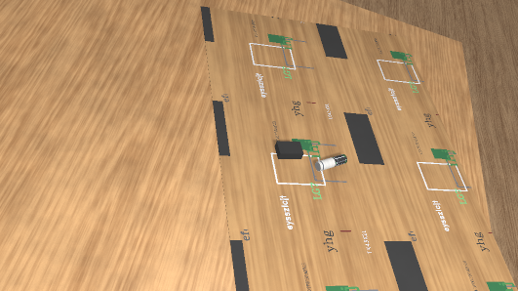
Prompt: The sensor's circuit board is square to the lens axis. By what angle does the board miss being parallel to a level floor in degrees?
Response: 44

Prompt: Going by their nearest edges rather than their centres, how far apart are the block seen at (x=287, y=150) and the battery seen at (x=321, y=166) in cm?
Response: 2.1

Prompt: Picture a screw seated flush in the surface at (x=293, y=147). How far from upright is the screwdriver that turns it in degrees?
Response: 0

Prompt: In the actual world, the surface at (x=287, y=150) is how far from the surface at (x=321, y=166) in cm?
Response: 5.3

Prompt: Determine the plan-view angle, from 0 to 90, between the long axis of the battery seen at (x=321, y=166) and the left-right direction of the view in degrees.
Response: 29

